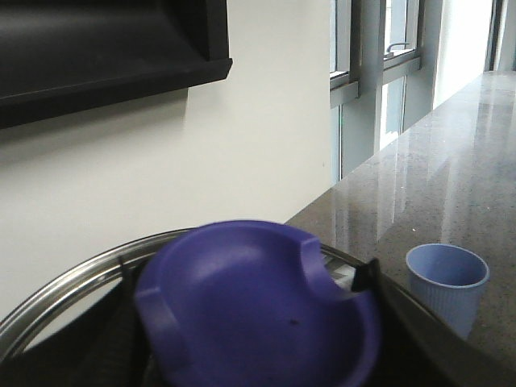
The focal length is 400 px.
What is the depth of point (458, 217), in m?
0.729
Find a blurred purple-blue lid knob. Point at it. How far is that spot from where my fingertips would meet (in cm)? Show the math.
Where the fingertips would meet: pixel (257, 290), depth ≈ 11.6 cm
Blurred purple-blue lid knob: pixel (258, 310), depth ≈ 9.6 cm
Ahead = object depth − fingertip depth = 9.6 − 11.6 = -2.0 cm
Right of the fingertips ≈ 0.0 cm
Down from the fingertips ≈ -0.1 cm
Total distance = √(ahead² + right² + down²) = √((-2.0)² + 0.0² + (-0.1)²) = 2.0 cm
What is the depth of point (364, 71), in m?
1.727
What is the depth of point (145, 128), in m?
0.462
